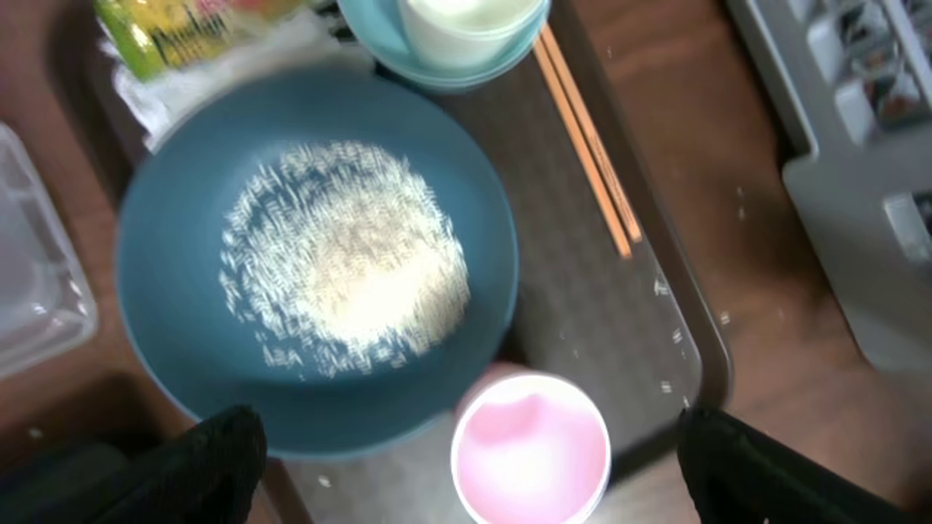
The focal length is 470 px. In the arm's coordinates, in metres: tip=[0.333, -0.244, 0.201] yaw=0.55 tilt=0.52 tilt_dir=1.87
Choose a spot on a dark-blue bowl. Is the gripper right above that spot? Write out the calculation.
Dark-blue bowl: pixel (331, 417)
Going straight down, the gripper lands at: (421, 332)
Gap right in the picture ≈ -0.050 m
Gap up in the picture ≈ -0.045 m
Picture right, in the arm's axes = (cos(yaw), sin(yaw)) = (cos(0.55), sin(0.55)) = (0.853, 0.523)
Picture up, in the arm's axes = (-sin(yaw), cos(yaw)) = (-0.523, 0.853)
Move = gap right × picture right + gap up × picture up = -0.050 × (0.853, 0.523) + (-0.045) × (-0.523, 0.853) = (-0.019, -0.065) m
Goal = tip + move = (0.333, -0.244) + (-0.019, -0.065) = (0.314, -0.309) m
Distance to move = √((-0.019)² + (-0.065)²) = 0.068 m
Lined up (within 0.02 m)? 0.068 ≥ 0.02, so no
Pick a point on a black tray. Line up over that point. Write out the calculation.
Black tray: pixel (622, 336)
Going straight down, the gripper lands at: (421, 332)
Gap right in the picture ≈ 0.133 m
Gap up in the picture ≈ -0.004 m
Picture right, in the arm's axes = (cos(yaw), sin(yaw)) = (cos(0.55), sin(0.55)) = (0.853, 0.523)
Picture up, in the arm's axes = (-sin(yaw), cos(yaw)) = (-0.523, 0.853)
Move = gap right × picture right + gap up × picture up = 0.133 × (0.853, 0.523) + (-0.004) × (-0.523, 0.853) = (0.116, 0.066) m
Goal = tip + move = (0.333, -0.244) + (0.116, 0.066) = (0.449, -0.178) m
Distance to move = √(0.116² + 0.066²) = 0.133 m
Already lined up (within 0.02 m)? 0.133 ≥ 0.02, so no
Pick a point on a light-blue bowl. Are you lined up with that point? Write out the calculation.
Light-blue bowl: pixel (386, 28)
Going straight down, the gripper lands at: (421, 332)
Gap right in the picture ≈ -0.023 m
Gap up in the picture ≈ 0.169 m
Picture right, in the arm's axes = (cos(yaw), sin(yaw)) = (cos(0.55), sin(0.55)) = (0.853, 0.523)
Picture up, in the arm's axes = (-sin(yaw), cos(yaw)) = (-0.523, 0.853)
Move = gap right × picture right + gap up × picture up = -0.023 × (0.853, 0.523) + 0.169 × (-0.523, 0.853) = (-0.108, 0.132) m
Goal = tip + move = (0.333, -0.244) + (-0.108, 0.132) = (0.225, -0.112) m
Distance to move = √((-0.108)² + 0.132²) = 0.171 m
Lined up (within 0.02 m)? 0.171 ≥ 0.02, so no
